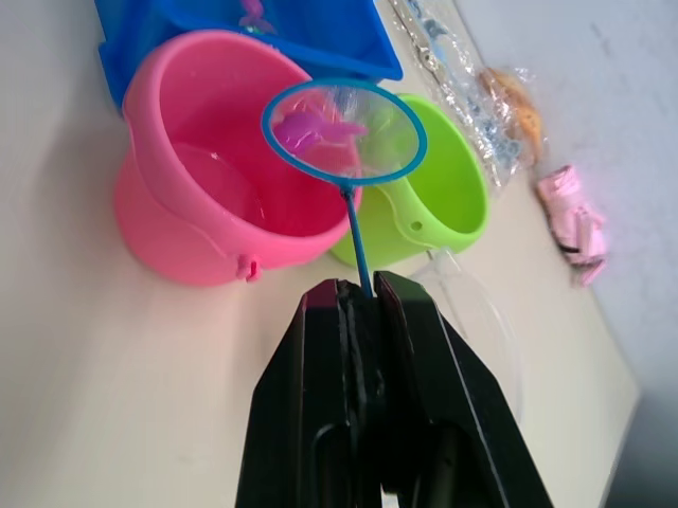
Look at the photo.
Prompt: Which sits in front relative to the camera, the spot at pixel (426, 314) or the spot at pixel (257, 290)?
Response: the spot at pixel (426, 314)

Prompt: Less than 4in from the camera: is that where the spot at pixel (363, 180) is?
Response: no

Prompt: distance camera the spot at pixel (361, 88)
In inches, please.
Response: 7.5in

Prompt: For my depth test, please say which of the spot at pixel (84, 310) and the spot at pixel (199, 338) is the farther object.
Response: the spot at pixel (199, 338)

